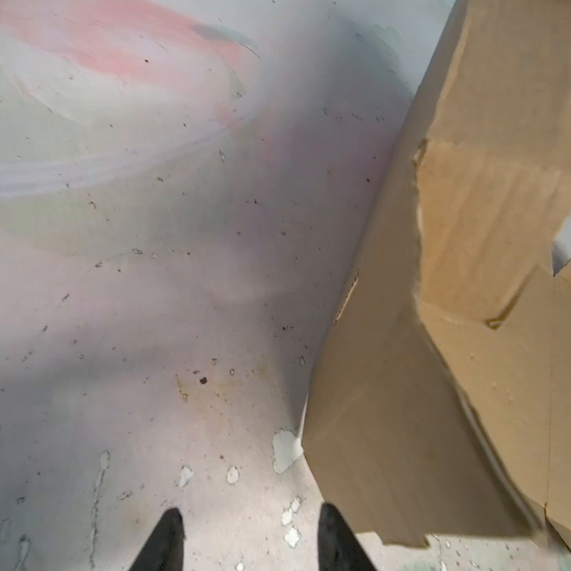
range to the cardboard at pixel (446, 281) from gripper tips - 3.1 in
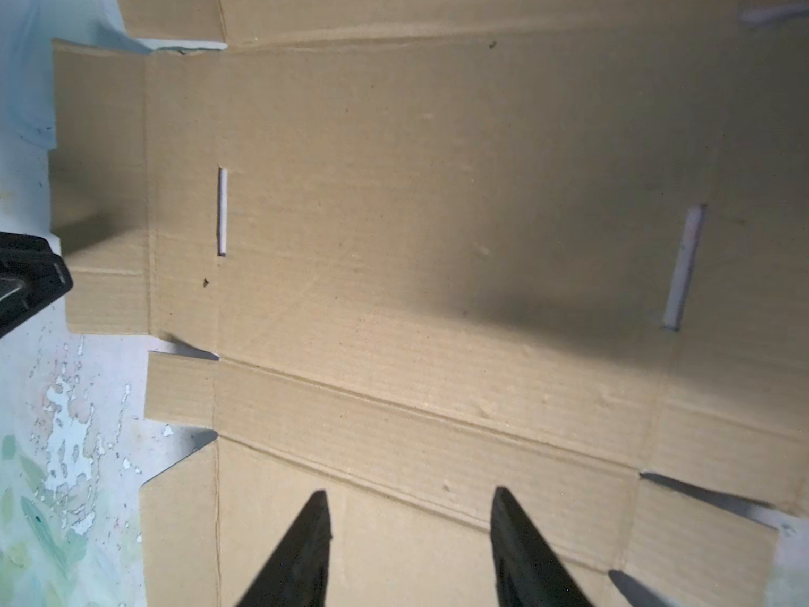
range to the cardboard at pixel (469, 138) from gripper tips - 4.8 in
